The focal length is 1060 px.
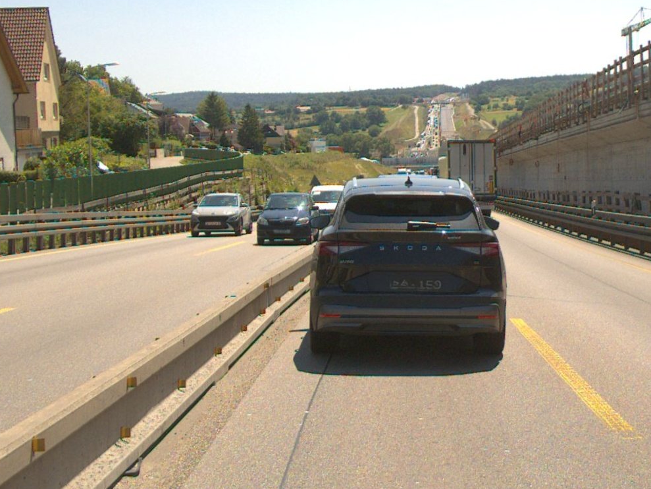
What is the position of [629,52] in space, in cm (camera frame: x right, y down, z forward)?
(1078, -647, 3677)

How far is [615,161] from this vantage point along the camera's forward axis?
46483 mm

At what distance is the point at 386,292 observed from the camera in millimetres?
8885

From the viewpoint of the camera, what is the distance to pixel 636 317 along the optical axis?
41.9 ft

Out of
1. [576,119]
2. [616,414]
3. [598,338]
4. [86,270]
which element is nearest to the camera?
[616,414]

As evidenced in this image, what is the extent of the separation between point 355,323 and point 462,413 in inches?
69.9

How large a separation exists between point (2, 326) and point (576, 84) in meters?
40.5

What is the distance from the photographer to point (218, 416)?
7.28 meters

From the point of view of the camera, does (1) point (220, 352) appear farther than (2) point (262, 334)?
No

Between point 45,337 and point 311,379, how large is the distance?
155 inches

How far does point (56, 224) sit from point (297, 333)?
19.2 m

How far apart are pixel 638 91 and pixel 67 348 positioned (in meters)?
30.0

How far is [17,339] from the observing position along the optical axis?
1125 centimetres

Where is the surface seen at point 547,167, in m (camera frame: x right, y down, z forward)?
(14.96, -4.96, 70.65)

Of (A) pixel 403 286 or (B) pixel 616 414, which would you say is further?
(A) pixel 403 286

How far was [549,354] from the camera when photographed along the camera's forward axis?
979cm

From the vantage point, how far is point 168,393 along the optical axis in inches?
277

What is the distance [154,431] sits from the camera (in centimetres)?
638

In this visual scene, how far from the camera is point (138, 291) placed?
16.8 metres

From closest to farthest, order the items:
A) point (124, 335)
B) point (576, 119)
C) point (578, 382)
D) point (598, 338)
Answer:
point (578, 382)
point (598, 338)
point (124, 335)
point (576, 119)

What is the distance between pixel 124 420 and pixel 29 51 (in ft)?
248

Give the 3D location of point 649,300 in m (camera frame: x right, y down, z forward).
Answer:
(4.58, 0.76, 14.82)

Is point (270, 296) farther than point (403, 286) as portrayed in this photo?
Yes
